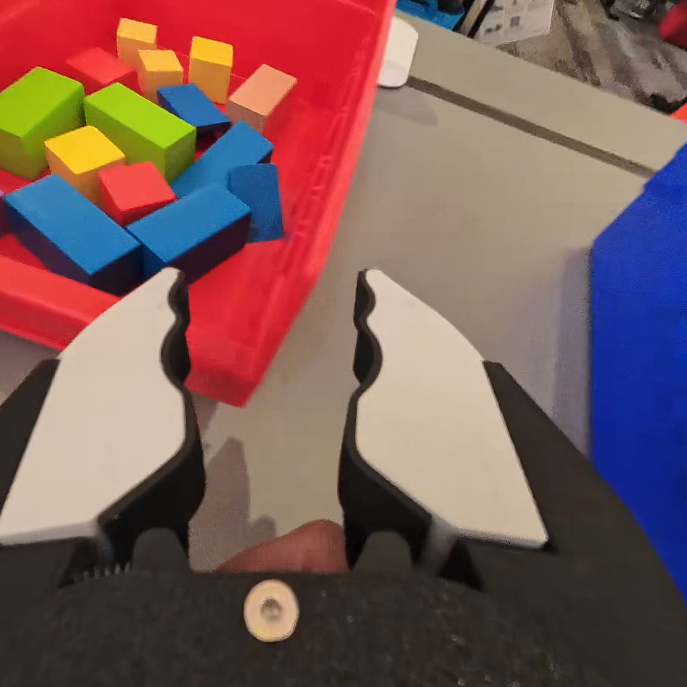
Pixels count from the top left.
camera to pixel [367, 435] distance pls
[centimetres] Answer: 8 cm
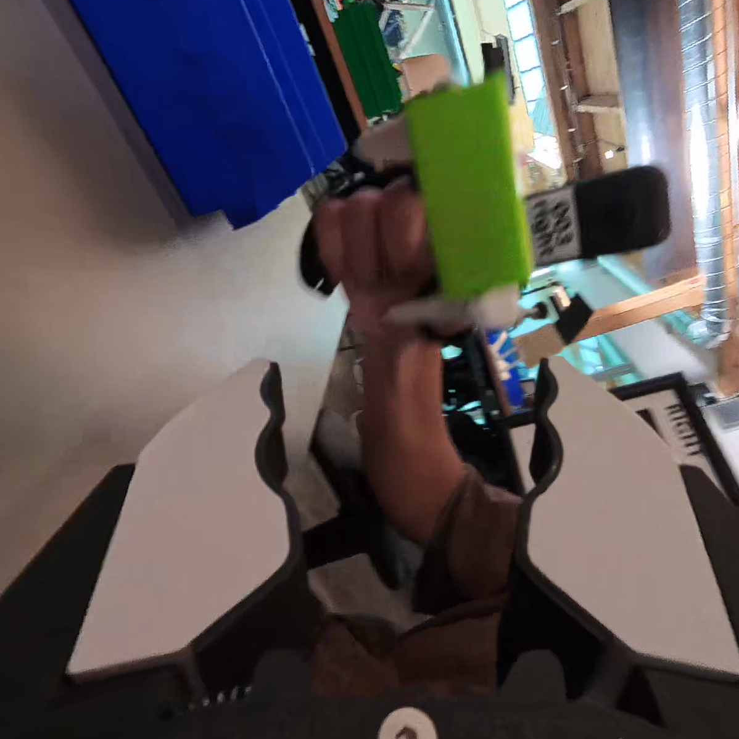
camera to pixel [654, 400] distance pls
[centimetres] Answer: 74 cm
